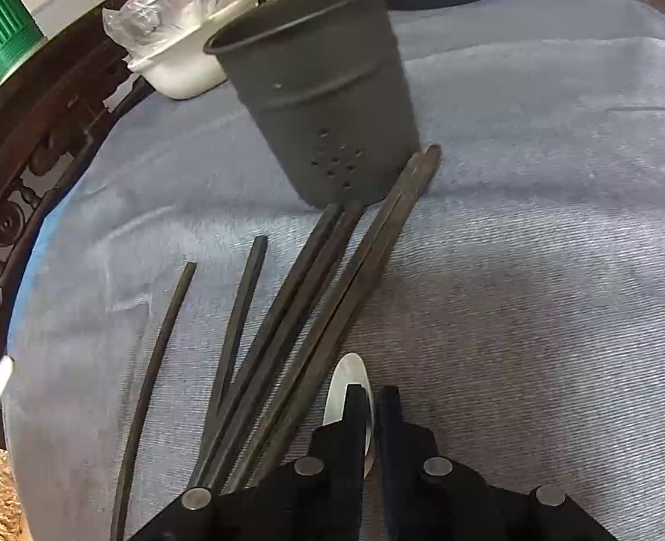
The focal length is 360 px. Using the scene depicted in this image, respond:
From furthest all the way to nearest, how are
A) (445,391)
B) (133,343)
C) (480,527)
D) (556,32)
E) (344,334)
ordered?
(556,32) → (133,343) → (344,334) → (445,391) → (480,527)

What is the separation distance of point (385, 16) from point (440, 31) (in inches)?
8.38

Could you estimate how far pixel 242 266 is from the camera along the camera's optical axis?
0.190 meters

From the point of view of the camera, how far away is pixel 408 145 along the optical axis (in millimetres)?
169

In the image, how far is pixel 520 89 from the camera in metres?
0.197

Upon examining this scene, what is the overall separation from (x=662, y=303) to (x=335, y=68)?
0.160 m

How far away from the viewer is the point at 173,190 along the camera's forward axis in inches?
10.43

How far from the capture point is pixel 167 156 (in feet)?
1.008

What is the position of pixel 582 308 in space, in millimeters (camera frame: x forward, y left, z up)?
(116, -97, -13)

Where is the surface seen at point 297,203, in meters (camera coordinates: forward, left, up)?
(0.200, 0.020, 0.037)

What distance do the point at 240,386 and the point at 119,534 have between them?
119 mm

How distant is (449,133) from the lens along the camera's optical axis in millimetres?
192

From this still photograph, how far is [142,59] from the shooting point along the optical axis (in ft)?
1.053

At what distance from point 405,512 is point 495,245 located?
116mm

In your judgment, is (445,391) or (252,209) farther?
(252,209)

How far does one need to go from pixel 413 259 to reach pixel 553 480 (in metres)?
0.105

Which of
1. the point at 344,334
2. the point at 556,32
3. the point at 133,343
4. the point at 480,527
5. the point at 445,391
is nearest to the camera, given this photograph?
the point at 480,527

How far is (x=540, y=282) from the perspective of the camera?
0.128 m

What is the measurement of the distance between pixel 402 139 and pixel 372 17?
2.45 inches

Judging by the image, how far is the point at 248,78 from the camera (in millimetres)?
125

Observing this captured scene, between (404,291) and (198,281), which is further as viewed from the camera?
(198,281)

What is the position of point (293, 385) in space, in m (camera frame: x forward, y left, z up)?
(0.140, 0.016, -0.046)
